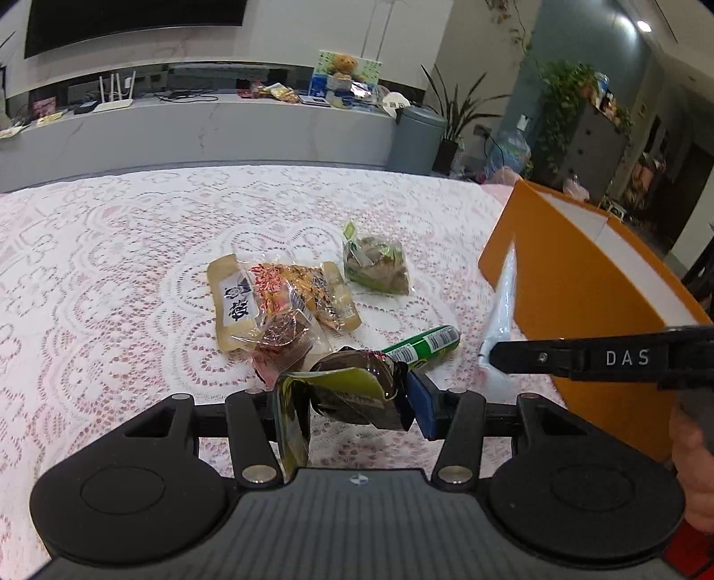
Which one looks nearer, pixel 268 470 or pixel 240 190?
pixel 268 470

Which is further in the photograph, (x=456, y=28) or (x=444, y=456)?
(x=456, y=28)

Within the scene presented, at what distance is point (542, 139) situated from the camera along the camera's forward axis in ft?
7.466

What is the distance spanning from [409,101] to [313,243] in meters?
1.880

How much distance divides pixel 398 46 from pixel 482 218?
5.555ft

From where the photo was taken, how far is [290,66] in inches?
57.81

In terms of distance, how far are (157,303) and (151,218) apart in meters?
0.138

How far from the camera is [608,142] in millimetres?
2254

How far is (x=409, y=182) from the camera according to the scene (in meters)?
0.540

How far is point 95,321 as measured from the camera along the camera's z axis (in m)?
0.197

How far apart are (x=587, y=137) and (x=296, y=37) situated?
7.955 feet

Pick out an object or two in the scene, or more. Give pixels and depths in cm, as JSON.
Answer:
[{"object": "dark glossy packet", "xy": [357, 383], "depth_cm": 12.0}, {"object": "green tube", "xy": [424, 345], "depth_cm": 23.2}]

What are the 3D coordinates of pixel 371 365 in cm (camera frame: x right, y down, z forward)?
(0.5, 2.7, 13.0)

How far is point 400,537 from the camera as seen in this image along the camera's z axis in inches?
1.81

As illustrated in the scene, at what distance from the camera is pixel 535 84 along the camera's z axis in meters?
1.949

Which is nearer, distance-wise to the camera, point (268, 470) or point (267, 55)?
point (268, 470)

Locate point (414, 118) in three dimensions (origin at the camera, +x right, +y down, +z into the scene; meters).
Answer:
(0.275, -0.895, 1.488)

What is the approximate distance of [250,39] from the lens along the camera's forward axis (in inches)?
49.07
